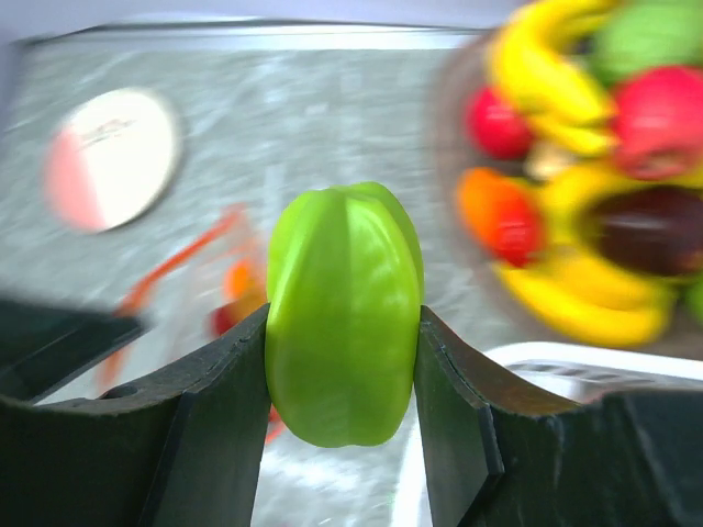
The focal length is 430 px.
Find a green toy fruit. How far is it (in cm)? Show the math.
Position in the image: (342, 306)
Endpoints: (344, 186), (344, 446)
Apparent size = 446 - 186 = 260 px
Real size ≈ 8.3 cm
Depth = focal length * real size / apparent size = 430 * 8.3 / 260 = 13.7 cm
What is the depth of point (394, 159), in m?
0.514
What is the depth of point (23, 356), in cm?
23.7
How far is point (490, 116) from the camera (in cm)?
40.5
